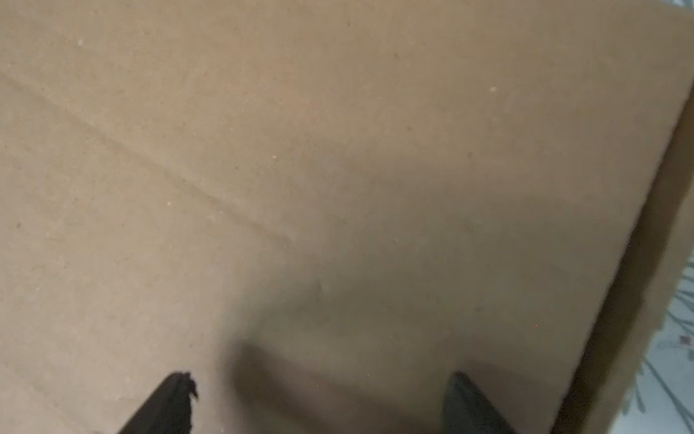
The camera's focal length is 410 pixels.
(1) What distance separates point <16, 103> from the camera?
Solution: roughly 12.4 cm
(2) Estimate the distance from the camera to the cardboard near <259, 122>.
Solution: roughly 11.3 cm
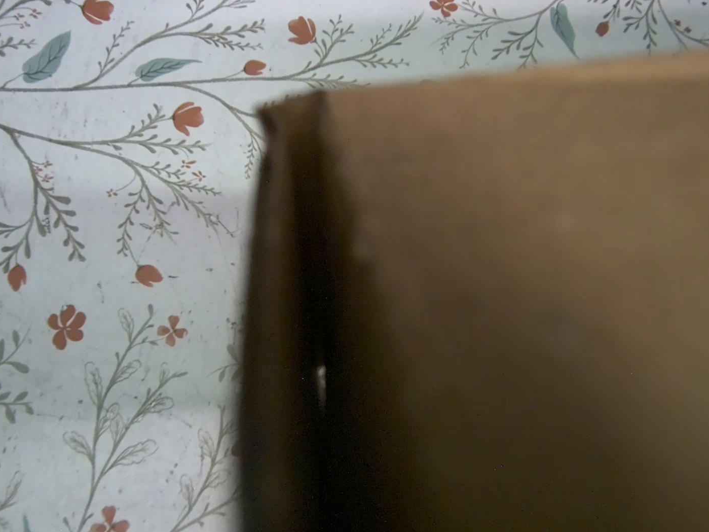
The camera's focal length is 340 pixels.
(3) What distance separates point <349, 519> from the camera?
Solution: roughly 6.6 cm
(4) Estimate the distance from the camera to the table near <51, 214>.
Solution: roughly 14.6 cm
